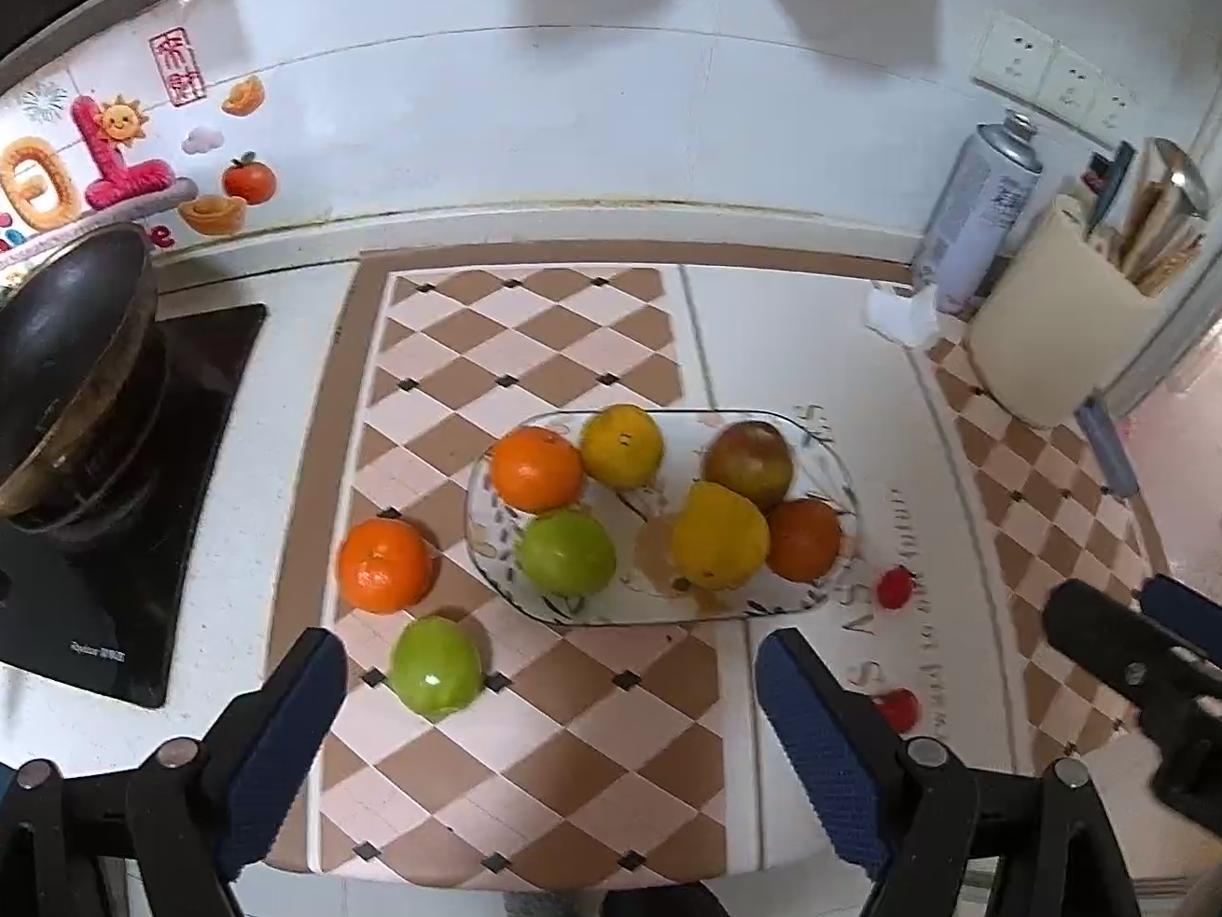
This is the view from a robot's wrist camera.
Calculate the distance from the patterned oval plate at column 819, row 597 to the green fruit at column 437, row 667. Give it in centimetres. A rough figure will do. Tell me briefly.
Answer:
It comes to 25 cm.
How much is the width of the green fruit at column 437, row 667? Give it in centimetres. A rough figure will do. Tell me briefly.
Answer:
Close to 6 cm.
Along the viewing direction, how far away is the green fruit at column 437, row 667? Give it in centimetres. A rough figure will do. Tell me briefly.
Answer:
31 cm or so.
